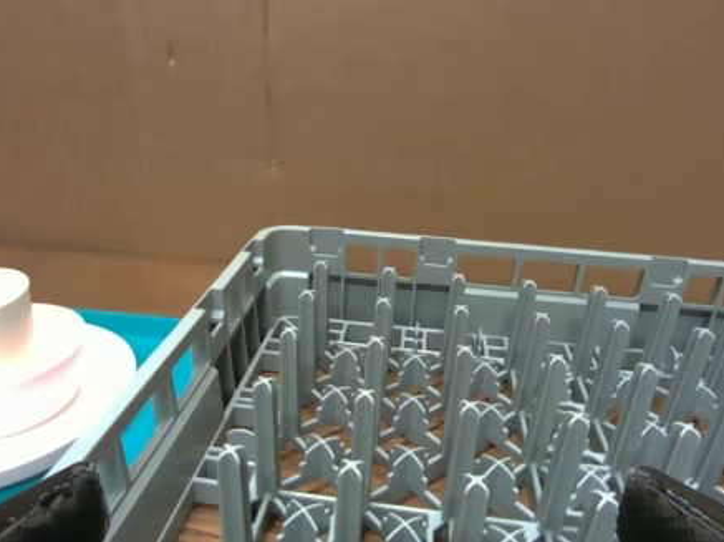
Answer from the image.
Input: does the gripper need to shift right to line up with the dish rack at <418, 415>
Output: Yes
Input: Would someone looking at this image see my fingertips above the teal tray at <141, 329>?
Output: No
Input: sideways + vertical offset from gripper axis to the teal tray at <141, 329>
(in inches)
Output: Left: 7.8 inches, down: 6.1 inches
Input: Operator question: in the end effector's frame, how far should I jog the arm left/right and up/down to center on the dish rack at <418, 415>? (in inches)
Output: Right: 1.5 inches, down: 6.0 inches
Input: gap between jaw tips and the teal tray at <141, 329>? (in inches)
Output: 17.0 inches
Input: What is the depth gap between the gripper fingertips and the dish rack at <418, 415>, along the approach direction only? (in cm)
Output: 22.4 centimeters
